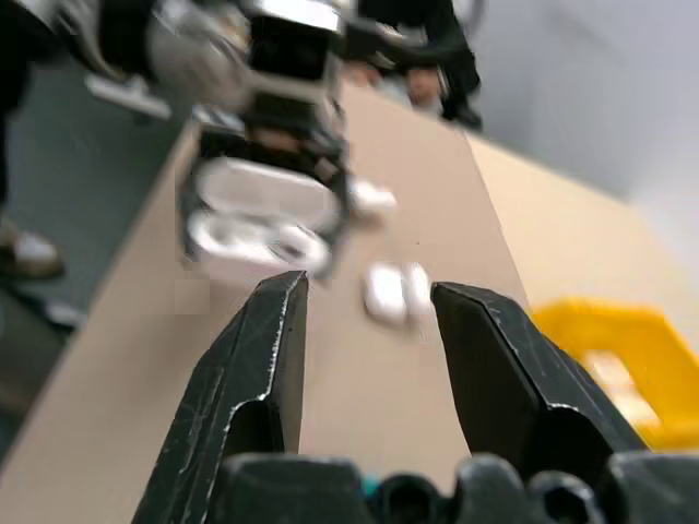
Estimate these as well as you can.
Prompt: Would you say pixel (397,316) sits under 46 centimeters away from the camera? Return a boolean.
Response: true

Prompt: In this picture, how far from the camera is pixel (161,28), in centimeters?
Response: approx. 26 centimeters

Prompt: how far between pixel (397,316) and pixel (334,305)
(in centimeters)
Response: approx. 5 centimeters

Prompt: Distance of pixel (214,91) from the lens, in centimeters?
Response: approx. 25 centimeters

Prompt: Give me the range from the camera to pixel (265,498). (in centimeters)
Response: approx. 5 centimeters

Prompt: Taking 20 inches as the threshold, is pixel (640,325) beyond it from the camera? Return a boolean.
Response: false

